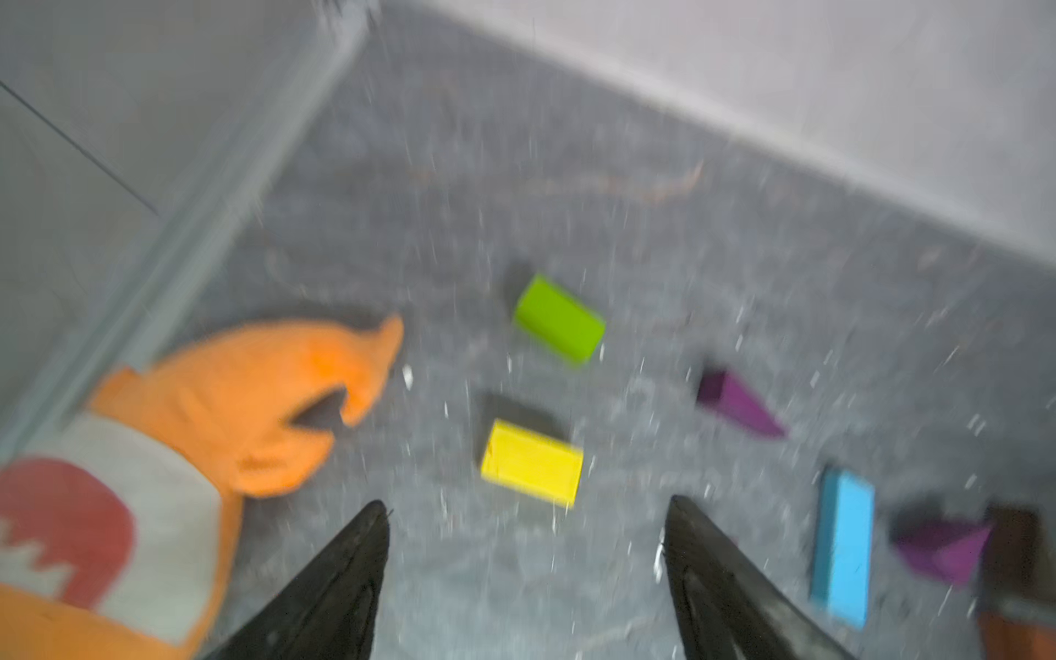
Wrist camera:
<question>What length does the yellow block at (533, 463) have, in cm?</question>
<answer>5.9</answer>
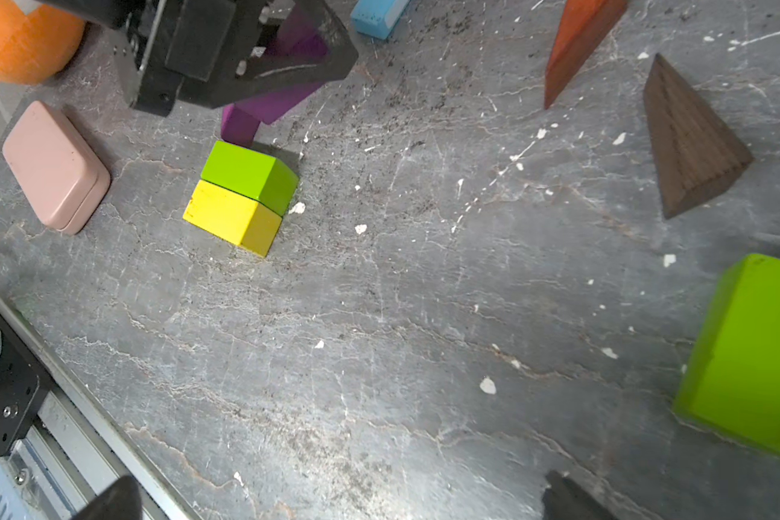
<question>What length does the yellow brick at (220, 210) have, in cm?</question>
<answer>6.4</answer>
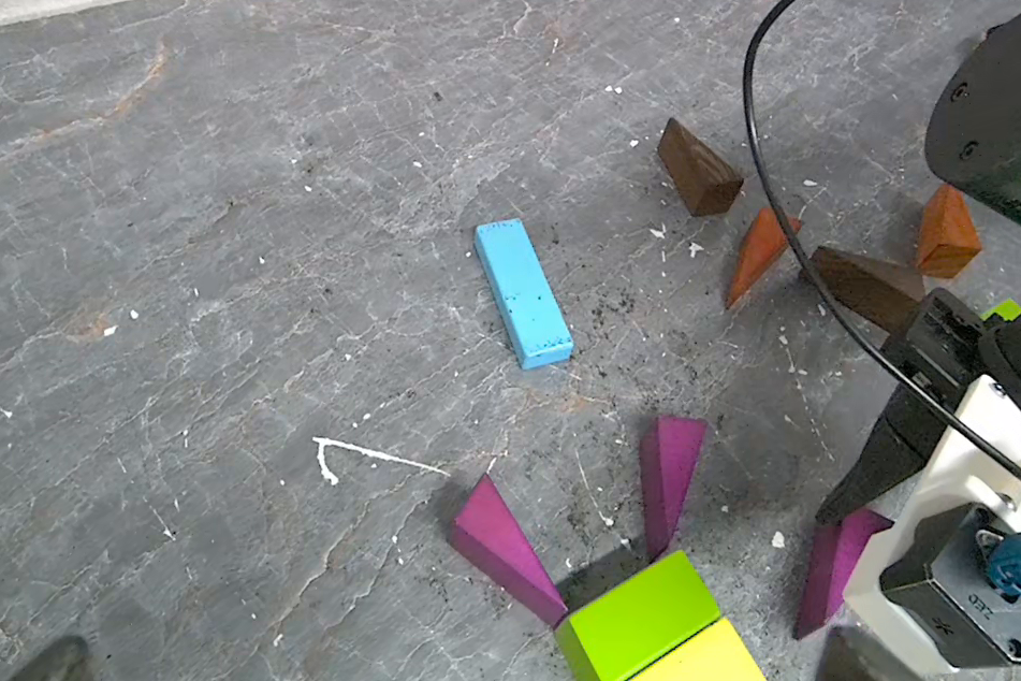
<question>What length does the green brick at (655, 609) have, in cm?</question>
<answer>6.5</answer>
